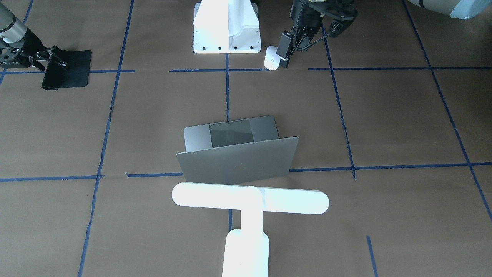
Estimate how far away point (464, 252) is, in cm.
76.9
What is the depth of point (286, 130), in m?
0.906
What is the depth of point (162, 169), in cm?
83.2
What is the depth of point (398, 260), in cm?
75.4
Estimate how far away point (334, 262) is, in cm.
74.5
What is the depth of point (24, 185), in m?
0.790
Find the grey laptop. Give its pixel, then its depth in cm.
(246, 151), 66.5 cm
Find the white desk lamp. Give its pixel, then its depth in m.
(246, 251), 0.422 m
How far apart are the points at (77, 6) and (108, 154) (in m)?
0.693
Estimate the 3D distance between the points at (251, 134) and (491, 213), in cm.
77.8
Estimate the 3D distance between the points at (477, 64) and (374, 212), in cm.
79.5
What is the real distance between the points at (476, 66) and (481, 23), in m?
0.265
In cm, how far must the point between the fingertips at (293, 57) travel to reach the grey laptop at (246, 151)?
27.5
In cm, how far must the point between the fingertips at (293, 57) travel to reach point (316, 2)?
17.1
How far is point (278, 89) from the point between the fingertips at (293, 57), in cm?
27.8
